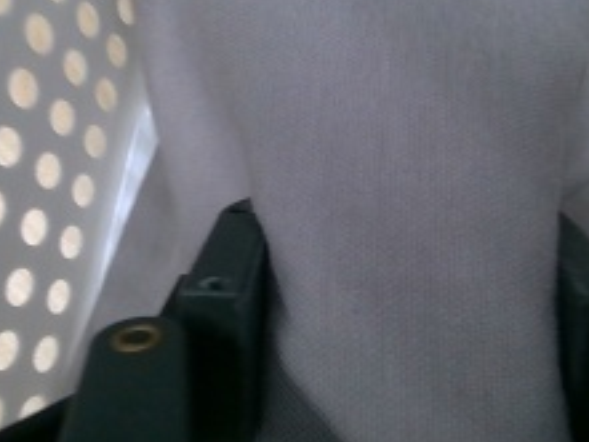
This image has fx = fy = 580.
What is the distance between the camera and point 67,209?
6.0in
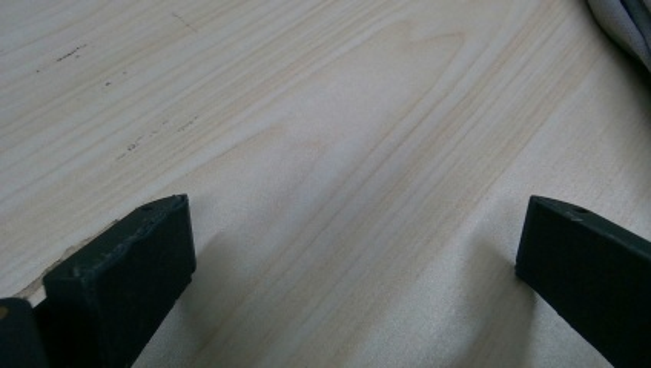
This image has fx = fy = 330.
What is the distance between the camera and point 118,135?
4.8in
